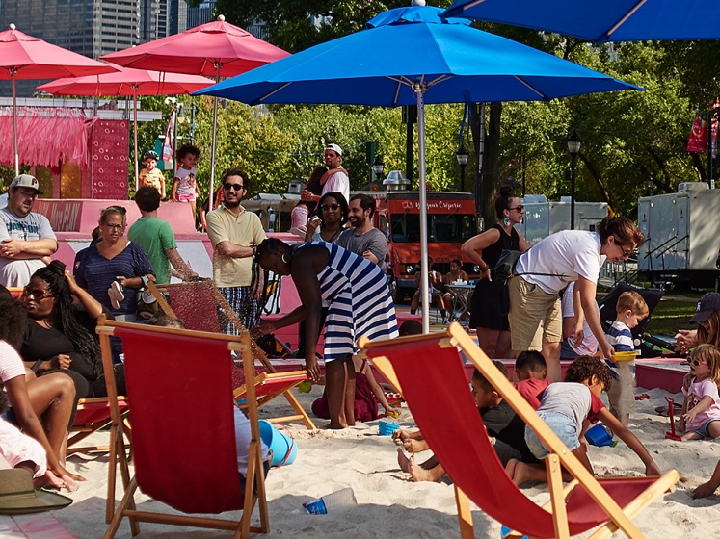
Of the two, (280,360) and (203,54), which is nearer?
(280,360)

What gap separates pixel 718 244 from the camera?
3241cm

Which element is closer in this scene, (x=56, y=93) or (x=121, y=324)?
(x=121, y=324)

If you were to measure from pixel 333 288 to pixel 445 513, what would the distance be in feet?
7.58

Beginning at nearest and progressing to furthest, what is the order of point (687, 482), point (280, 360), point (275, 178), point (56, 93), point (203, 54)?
point (687, 482) → point (280, 360) → point (203, 54) → point (56, 93) → point (275, 178)

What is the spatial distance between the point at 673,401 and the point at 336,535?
161 inches

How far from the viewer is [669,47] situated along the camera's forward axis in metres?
27.2

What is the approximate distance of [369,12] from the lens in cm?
3805

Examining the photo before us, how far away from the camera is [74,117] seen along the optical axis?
20494mm

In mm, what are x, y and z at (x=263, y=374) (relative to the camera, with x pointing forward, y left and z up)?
(8804, 606, -671)

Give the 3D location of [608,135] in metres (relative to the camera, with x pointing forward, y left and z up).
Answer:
(49.16, -9.08, 4.91)

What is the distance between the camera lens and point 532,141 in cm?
5265

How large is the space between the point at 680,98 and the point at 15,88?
1299 inches

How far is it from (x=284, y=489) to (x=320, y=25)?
1353 inches

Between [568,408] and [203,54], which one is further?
[203,54]

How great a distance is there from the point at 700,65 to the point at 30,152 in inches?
482

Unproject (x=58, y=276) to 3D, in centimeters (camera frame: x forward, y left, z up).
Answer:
(772, 165, -4)

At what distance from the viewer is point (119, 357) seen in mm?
8426

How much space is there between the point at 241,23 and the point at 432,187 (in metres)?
19.4

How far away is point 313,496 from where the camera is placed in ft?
21.2

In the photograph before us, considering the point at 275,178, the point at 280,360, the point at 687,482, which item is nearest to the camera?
the point at 687,482

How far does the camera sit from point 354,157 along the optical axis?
60.6 meters

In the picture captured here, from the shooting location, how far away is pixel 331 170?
14.2 meters
